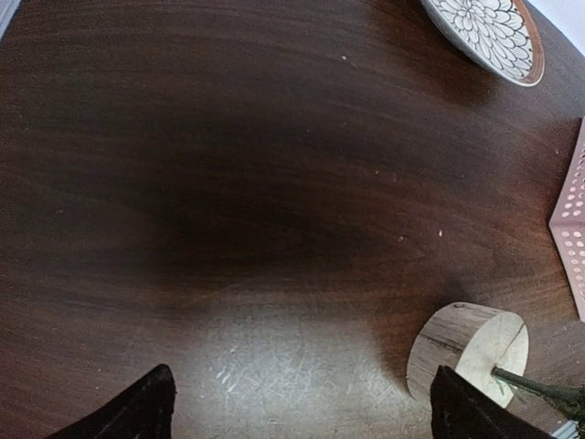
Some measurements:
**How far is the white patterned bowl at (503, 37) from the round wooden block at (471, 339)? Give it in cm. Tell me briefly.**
Straight line: 33.5 centimetres.

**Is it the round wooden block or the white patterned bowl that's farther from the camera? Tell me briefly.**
Farther: the white patterned bowl

